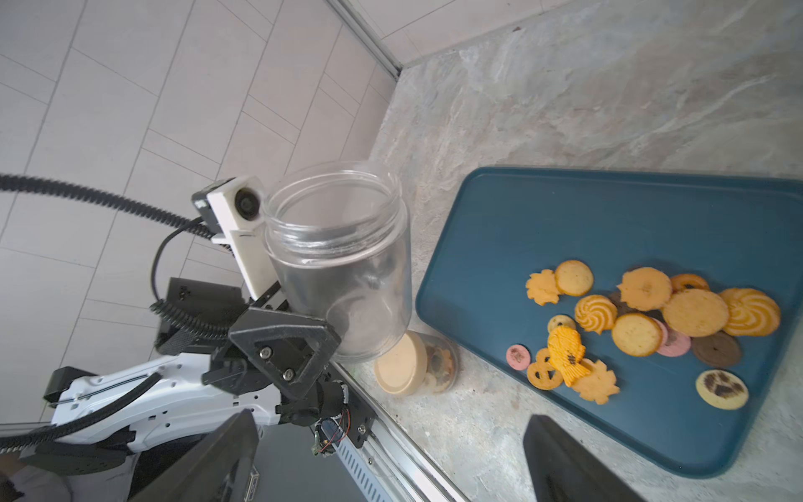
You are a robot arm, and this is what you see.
Question: Scanning sideways across the image, starting from which edge, left or right, would the blue tray @ (717, 227) turn up sooner?
Answer: Right.

Question: Hit the blue tray @ (717, 227) from its right side, as seen in the image: would it move toward the picture's middle?
Answer: Yes.

